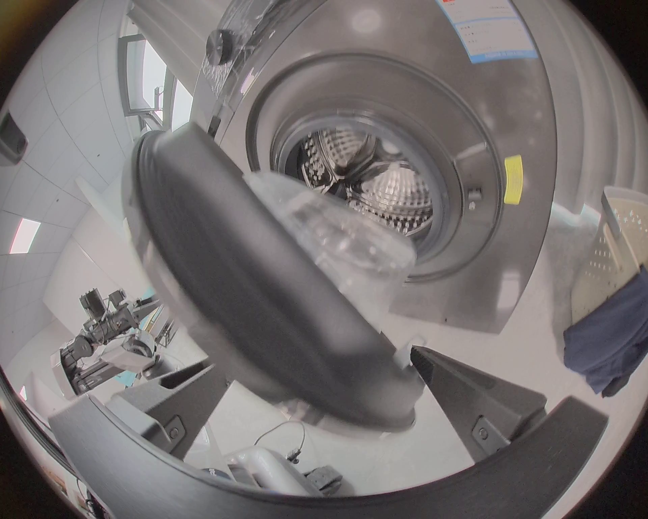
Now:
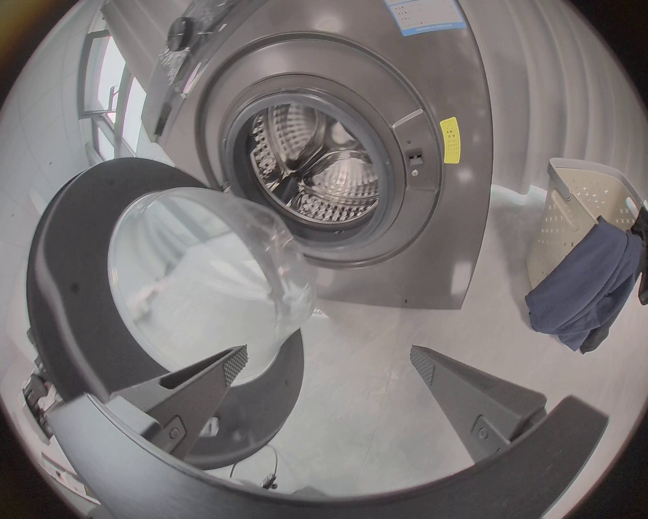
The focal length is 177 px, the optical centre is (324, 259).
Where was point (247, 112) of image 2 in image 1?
[300, 131]
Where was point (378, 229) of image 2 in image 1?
[427, 253]
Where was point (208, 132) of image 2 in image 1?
[259, 146]
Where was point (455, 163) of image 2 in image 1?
[515, 203]
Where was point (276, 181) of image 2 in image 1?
[326, 187]
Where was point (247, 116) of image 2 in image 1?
[300, 136]
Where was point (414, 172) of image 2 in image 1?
[471, 206]
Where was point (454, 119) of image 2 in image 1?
[519, 157]
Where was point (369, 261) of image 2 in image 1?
[415, 279]
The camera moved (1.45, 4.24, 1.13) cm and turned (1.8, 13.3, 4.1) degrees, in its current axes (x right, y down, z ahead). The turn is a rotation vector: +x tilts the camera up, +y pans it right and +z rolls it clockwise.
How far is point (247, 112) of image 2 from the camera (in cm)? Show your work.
In image 1: (300, 131)
Lens distortion: too large to triangulate
Depth ≈ 20.0 cm
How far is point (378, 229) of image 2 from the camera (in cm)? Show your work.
In image 1: (427, 253)
Lens distortion: too large to triangulate
Depth ≈ 31.0 cm
